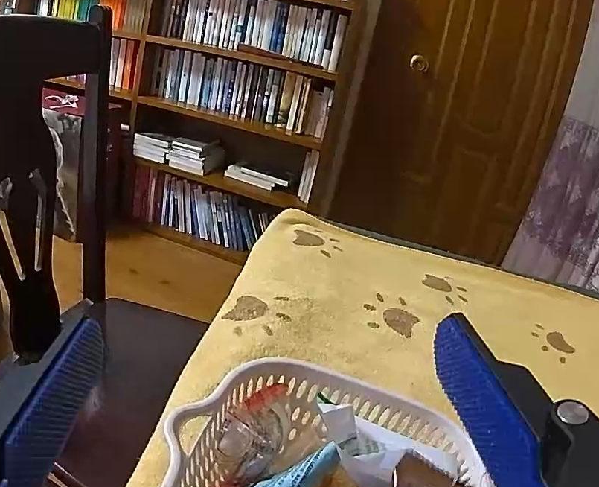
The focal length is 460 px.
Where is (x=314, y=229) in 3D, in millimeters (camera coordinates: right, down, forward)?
(19, -17, 574)

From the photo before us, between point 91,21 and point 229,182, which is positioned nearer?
point 91,21

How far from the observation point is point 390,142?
179.9 cm

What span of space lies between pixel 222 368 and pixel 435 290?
29.6 cm

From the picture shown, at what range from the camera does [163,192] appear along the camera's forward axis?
191.2 centimetres

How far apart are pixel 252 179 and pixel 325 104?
1.415ft

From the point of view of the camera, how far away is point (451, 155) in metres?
1.758

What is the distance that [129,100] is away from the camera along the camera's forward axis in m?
1.752

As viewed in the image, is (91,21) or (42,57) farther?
(91,21)

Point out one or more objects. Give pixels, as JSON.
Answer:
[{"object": "basket", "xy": [188, 453]}]

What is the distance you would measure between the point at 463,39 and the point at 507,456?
1800 mm

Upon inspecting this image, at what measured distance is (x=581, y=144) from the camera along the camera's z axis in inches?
52.10

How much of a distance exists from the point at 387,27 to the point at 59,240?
158.5cm

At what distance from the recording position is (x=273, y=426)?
0.754 feet

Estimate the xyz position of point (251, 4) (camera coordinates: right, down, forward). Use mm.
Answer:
(-169, -890, 1547)

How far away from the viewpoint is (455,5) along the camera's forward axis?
1519 millimetres

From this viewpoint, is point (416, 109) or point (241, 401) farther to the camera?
point (416, 109)

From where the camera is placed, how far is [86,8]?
171.1 cm
